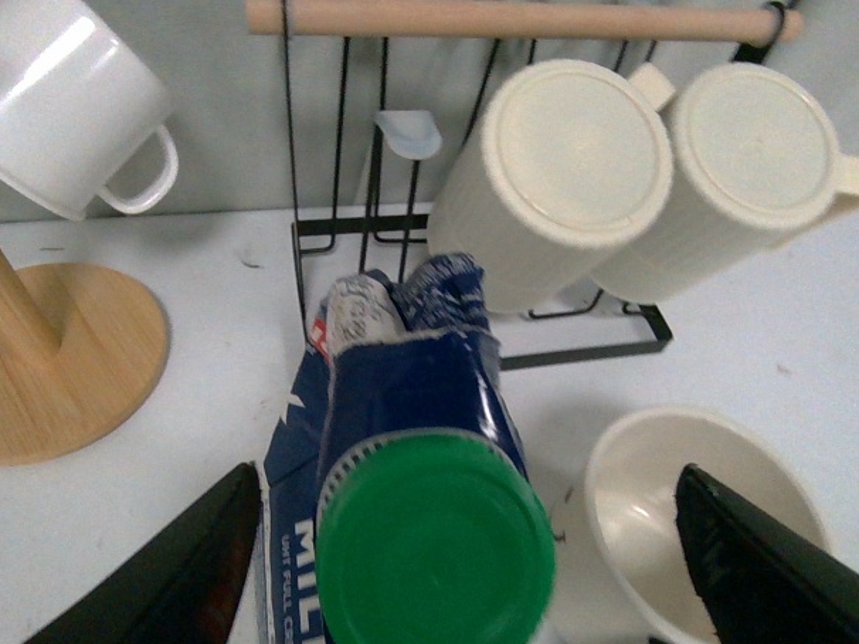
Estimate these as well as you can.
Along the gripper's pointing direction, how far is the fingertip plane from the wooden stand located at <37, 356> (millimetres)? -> 161 millimetres
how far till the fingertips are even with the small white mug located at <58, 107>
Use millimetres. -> 134 millimetres
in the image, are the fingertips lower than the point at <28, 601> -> no
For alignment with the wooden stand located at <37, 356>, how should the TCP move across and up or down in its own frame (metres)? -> 0.190 metres left / 0.073 metres down
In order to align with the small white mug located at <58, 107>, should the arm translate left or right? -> left
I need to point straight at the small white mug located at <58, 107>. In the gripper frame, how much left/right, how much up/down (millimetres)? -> 129 millimetres left / 45 millimetres up
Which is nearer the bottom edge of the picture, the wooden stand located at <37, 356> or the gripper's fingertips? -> the gripper's fingertips
